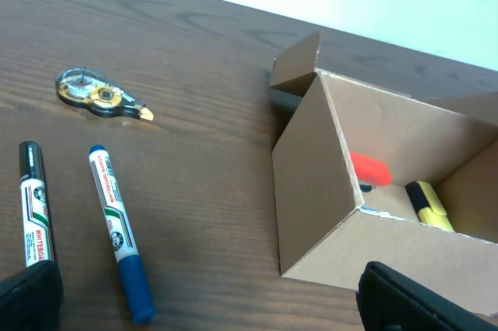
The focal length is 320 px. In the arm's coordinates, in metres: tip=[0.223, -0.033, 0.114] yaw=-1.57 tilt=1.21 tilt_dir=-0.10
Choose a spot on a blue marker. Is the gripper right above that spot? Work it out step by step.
Blue marker: at (127, 254)
Going straight down, the gripper lands: below the picture
Error right in the picture ≈ -0.023 m
Error up in the picture ≈ 0.058 m
Picture right, in the arm's axes = (cos(yaw), sin(yaw)) = (cos(-1.57), sin(-1.57)) = (0.001, -1.000)
Picture up, in the arm's axes = (-sin(yaw), cos(yaw)) = (1.000, 0.001)
Move = error right × picture right + error up × picture up = -0.023 × (0.001, -1.000) + 0.058 × (1.000, 0.001) = (0.058, 0.023) m
Target = tip + move = (0.223, -0.033) + (0.058, 0.023) = (0.281, -0.010) m
Distance to move = √(0.058² + 0.023²) = 0.062 m
Lined up (within 0.02 m)? 0.062 ≥ 0.02, so no
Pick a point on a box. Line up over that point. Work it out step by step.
Box: at (441, 140)
Going straight down, the gripper lands: below the picture
Error right in the picture ≈ 0.246 m
Error up in the picture ≈ 0.185 m
Picture right, in the arm's axes = (cos(yaw), sin(yaw)) = (cos(-1.57), sin(-1.57)) = (0.001, -1.000)
Picture up, in the arm's axes = (-sin(yaw), cos(yaw)) = (1.000, 0.001)
Move = error right × picture right + error up × picture up = 0.246 × (0.001, -1.000) + 0.185 × (1.000, 0.001) = (0.185, -0.246) m
Target = tip + move = (0.223, -0.033) + (0.185, -0.246) = (0.408, -0.279) m
Distance to move = √(0.185² + (-0.246)²) = 0.308 m
Already lined up (within 0.02 m)? 0.308 ≥ 0.02, so no
